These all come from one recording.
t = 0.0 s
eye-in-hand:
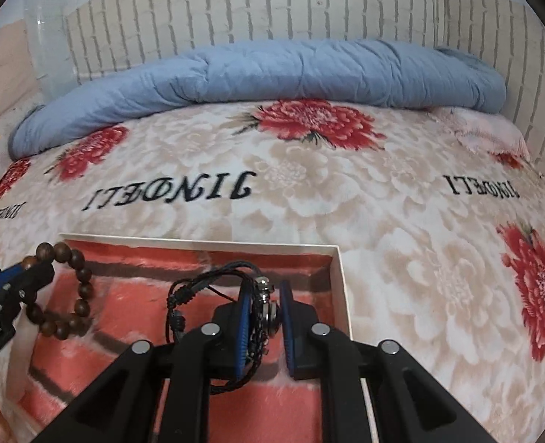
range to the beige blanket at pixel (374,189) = 274mm
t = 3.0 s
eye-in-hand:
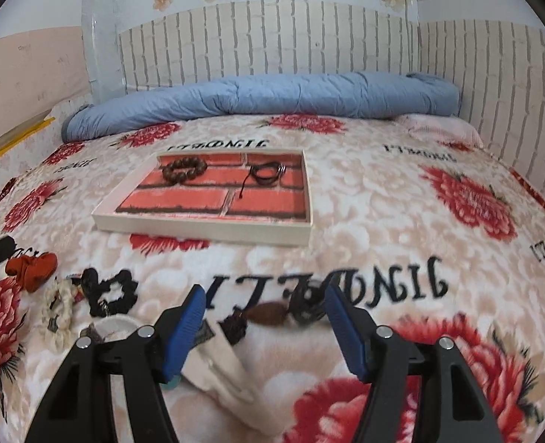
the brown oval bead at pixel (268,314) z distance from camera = 199mm
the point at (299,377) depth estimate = 149mm
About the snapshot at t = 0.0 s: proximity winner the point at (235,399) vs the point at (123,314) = The point at (235,399)
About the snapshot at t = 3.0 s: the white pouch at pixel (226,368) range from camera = 150mm
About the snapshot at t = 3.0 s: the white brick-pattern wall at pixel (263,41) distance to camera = 963mm
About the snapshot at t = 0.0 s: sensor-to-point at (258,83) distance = 488mm
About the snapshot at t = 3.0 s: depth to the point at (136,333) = 67mm
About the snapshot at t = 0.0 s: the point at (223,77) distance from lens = 479mm
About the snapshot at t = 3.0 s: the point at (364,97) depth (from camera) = 751mm
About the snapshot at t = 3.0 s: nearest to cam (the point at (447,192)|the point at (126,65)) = The point at (447,192)
